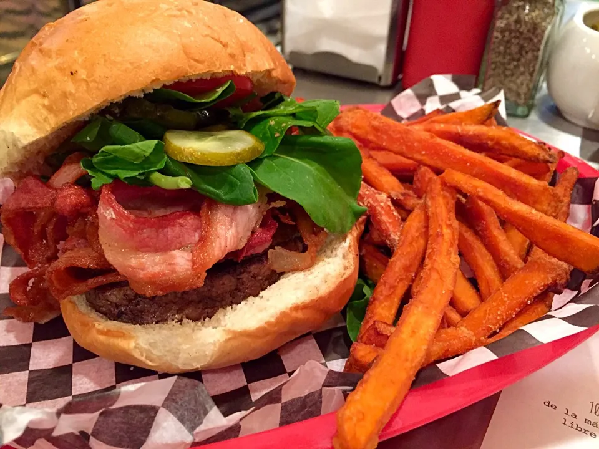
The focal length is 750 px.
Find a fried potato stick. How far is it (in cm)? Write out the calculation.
Location: (442, 156)
Endpoints: (339, 115), (554, 204)
Size in the image = sqrt((554 - 339)**2 + (204 - 115)**2) = 233 px
Physical size ~ 9.7 cm
Distance = focal length * physical size / size in the image = 750 * 9.7 / 233 = 31.2 cm
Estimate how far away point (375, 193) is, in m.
0.32
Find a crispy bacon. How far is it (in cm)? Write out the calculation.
Location: (168, 235)
Endpoints: (99, 234), (249, 236)
Size in the image = sqrt((249 - 99)**2 + (236 - 234)**2) = 150 px
Physical size ~ 5.3 cm
Distance = focal length * physical size / size in the image = 750 * 5.3 / 150 = 26.5 cm
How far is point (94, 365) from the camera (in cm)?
29.0
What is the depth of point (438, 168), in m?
0.31
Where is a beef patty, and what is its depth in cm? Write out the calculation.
Location: (186, 302)
Endpoints: (98, 312), (280, 274)
Size in the image = sqrt((280 - 98)**2 + (312 - 274)**2) = 186 px
Physical size ~ 6.8 cm
Distance = focal length * physical size / size in the image = 750 * 6.8 / 186 = 27.4 cm
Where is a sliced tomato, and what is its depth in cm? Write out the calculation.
Location: (214, 83)
Endpoints: (167, 86), (253, 89)
Size in the image = sqrt((253 - 167)**2 + (89 - 86)**2) = 86 px
Physical size ~ 3.2 cm
Distance = focal length * physical size / size in the image = 750 * 3.2 / 86 = 27.9 cm
